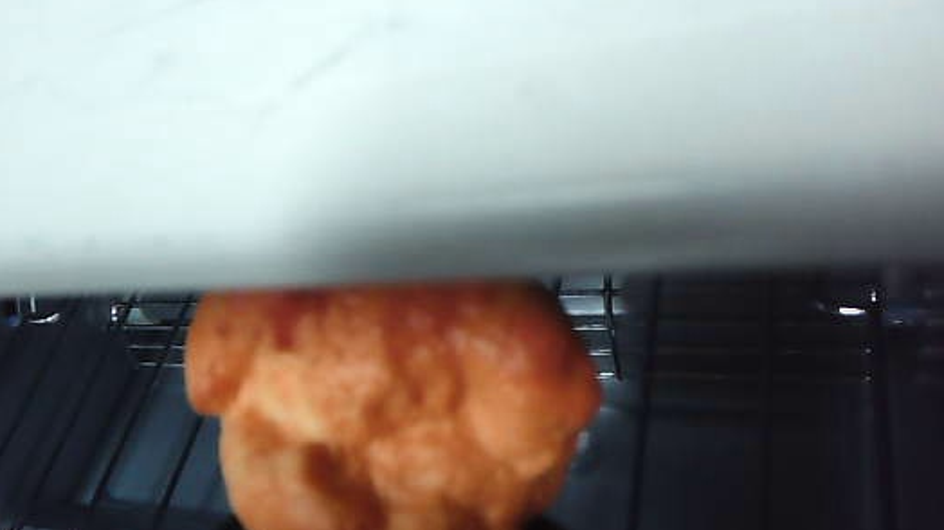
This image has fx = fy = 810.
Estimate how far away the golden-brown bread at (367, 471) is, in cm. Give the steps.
Real size: about 3.7 cm
Edge pixels: (226, 477), (566, 465)
Size in the image = sqrt((566 - 226)^2 + (477 - 465)^2) = 340 px
Distance = focal length * real size / size in the image = 810 * 3.7 / 340 = 8.8 cm
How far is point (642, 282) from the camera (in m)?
0.242
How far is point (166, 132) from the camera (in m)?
0.070
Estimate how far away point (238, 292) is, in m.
0.090
